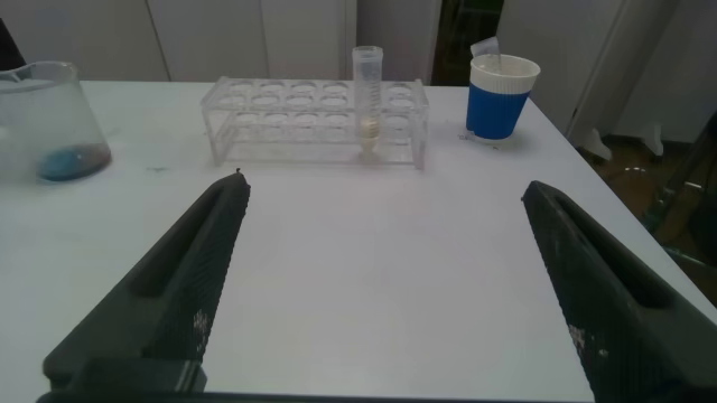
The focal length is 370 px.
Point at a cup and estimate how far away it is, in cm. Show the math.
Location: (504, 74)
Edge pixels: (499, 140), (506, 55)
Apparent size = sqrt((506 - 499)^2 + (140 - 55)^2) = 85 px
Actual size ≈ 10.1 cm
Distance from the camera = focal length * actual size / apparent size = 370 * 10.1 / 85 = 44.0 cm
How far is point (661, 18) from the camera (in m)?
1.469
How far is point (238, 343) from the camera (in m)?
0.249
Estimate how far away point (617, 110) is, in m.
1.736
